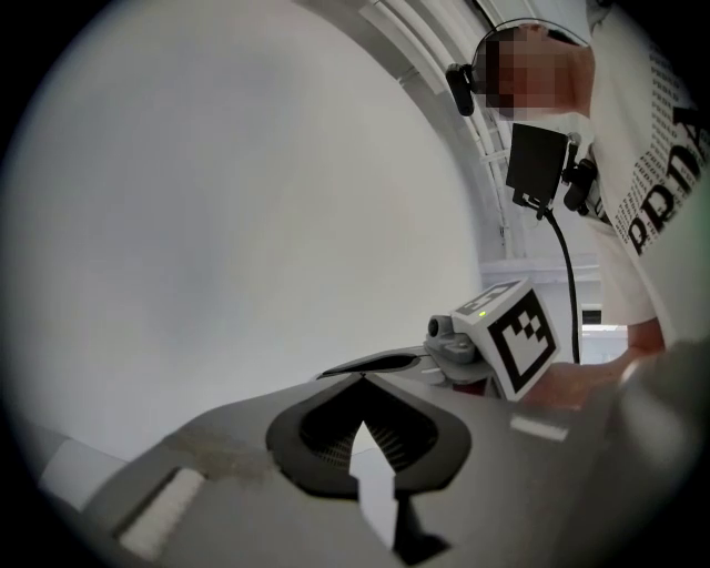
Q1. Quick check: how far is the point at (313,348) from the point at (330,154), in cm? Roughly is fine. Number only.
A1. 45

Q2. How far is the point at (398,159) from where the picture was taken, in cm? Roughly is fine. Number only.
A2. 54

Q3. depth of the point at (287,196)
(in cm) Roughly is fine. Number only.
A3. 29

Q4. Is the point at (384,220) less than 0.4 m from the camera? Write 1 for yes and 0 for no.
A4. 0

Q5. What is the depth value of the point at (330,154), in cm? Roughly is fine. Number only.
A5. 34

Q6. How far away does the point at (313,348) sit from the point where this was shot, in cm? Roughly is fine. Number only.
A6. 33

